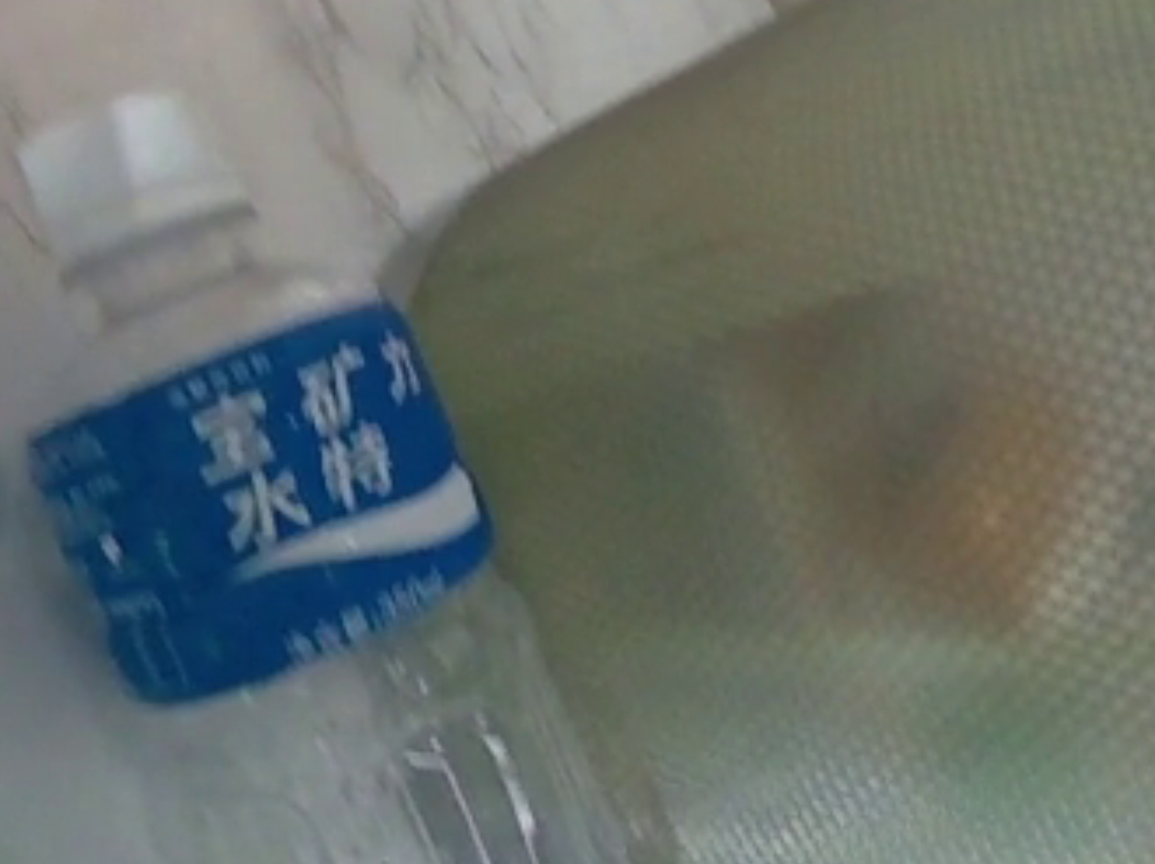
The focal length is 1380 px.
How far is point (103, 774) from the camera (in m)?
0.220
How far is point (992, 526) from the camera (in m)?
0.197
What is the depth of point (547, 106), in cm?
40.0
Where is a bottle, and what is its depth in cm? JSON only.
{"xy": [386, 834], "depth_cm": 20.0}
